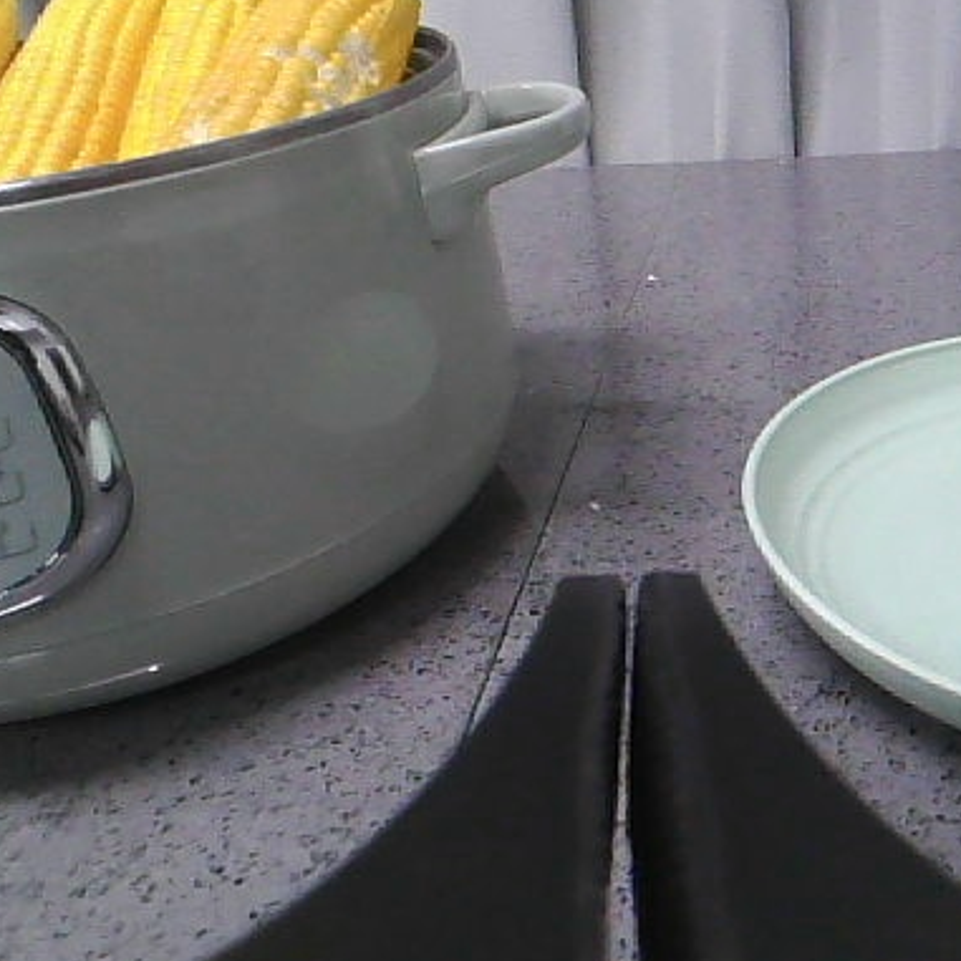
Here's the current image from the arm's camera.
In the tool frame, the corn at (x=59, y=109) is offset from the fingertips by 170 mm to the left, 4 mm up and 283 mm forward.
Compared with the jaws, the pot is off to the left.
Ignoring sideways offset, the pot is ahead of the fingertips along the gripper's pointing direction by 142 mm.
